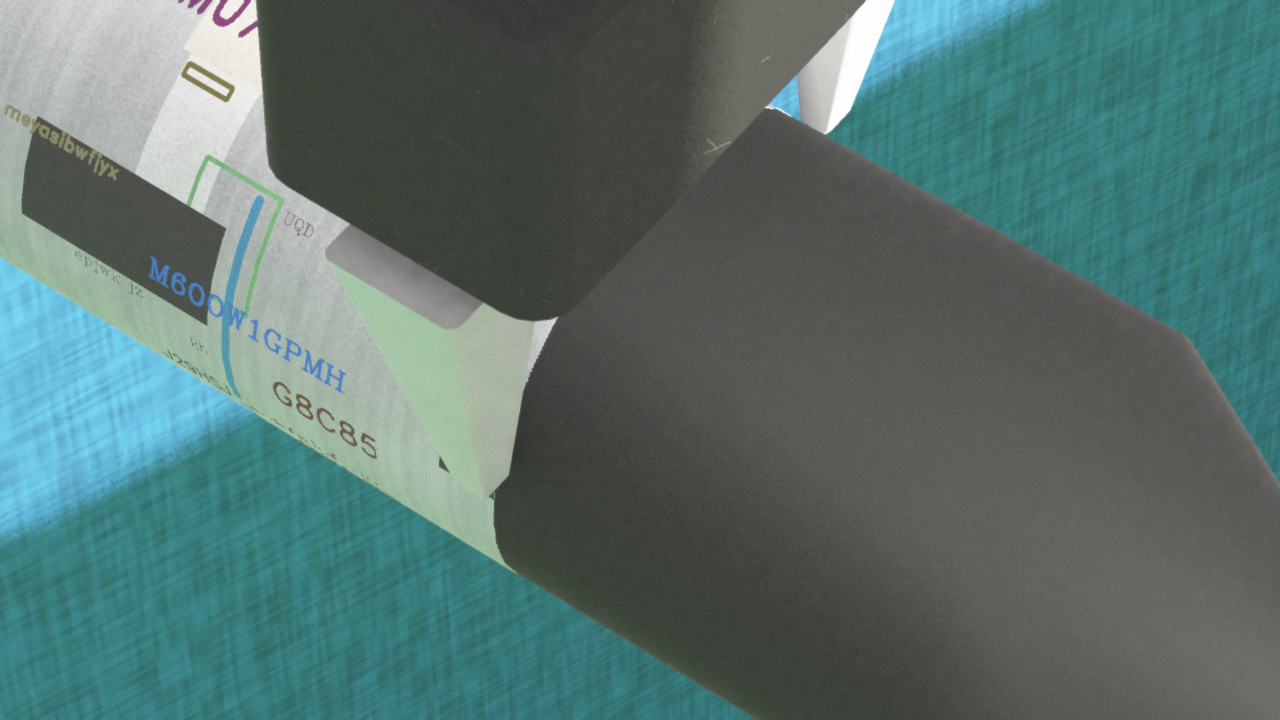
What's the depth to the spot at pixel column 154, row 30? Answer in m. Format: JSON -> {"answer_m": 0.770}
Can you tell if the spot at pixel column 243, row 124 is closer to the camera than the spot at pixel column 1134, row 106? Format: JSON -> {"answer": true}
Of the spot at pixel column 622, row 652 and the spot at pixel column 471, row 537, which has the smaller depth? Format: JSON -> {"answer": "spot at pixel column 471, row 537"}
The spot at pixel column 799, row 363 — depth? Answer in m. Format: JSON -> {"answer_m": 0.727}
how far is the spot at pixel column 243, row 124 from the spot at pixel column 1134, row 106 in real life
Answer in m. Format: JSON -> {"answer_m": 0.811}
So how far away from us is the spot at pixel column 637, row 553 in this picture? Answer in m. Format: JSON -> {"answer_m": 0.741}
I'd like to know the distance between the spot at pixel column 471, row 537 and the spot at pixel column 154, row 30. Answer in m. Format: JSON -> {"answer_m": 0.097}
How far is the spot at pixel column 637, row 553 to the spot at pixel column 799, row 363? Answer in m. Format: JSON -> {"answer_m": 0.041}
